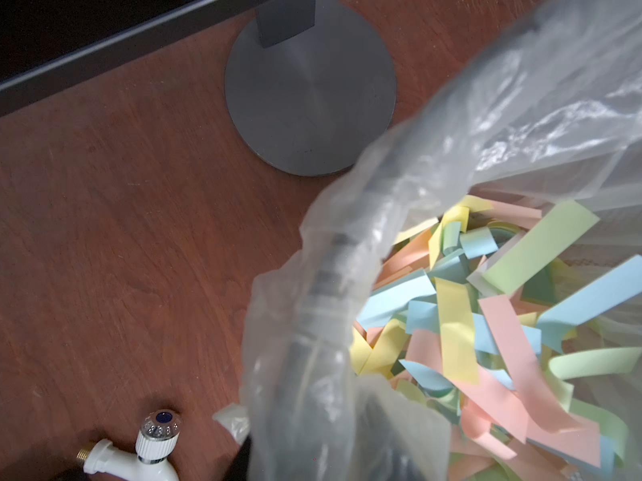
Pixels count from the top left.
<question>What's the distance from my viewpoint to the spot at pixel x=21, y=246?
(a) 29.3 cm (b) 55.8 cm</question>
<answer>a</answer>
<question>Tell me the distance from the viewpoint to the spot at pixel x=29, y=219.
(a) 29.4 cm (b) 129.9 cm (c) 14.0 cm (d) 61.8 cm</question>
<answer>a</answer>
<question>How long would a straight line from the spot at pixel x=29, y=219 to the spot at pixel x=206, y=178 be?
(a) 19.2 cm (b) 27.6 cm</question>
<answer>a</answer>
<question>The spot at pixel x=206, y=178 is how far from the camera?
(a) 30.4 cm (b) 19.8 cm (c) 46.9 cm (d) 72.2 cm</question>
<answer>a</answer>
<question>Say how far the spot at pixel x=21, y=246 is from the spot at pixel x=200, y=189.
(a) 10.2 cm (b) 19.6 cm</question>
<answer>b</answer>
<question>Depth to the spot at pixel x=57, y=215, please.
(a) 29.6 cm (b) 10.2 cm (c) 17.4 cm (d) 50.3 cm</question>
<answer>a</answer>
